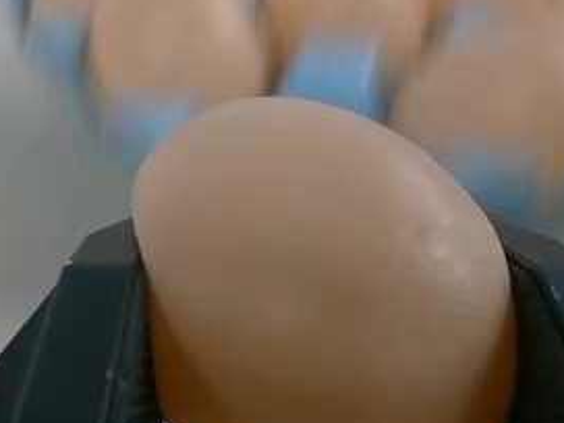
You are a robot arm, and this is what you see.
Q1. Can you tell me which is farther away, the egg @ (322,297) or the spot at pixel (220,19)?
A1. spot at pixel (220,19)

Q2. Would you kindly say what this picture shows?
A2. The picture shows a close-up of a brown egg between black gripper fingers, with more blurred egg-like shapes and light blue pieces behind it.

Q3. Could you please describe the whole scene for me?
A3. A smooth, light brown egg is held between two dark gripper fingers in the foreground. Behind it, several similar egg-shaped objects sit blurred among light blue pieces. A plain grey surface is visible on the left.

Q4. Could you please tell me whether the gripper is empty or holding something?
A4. Holding something

